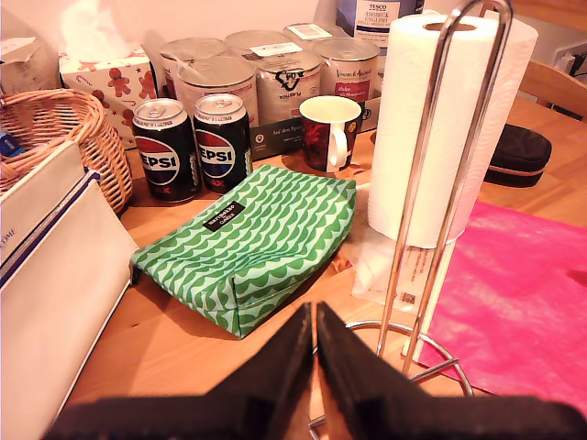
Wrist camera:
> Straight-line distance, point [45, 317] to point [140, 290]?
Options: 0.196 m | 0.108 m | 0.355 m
0.108 m
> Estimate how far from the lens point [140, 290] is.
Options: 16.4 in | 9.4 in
16.4 in
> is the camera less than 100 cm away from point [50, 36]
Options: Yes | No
Yes
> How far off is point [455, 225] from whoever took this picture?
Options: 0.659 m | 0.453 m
0.453 m
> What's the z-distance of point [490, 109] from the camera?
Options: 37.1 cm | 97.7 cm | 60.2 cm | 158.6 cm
37.1 cm
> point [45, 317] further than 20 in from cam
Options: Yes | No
No
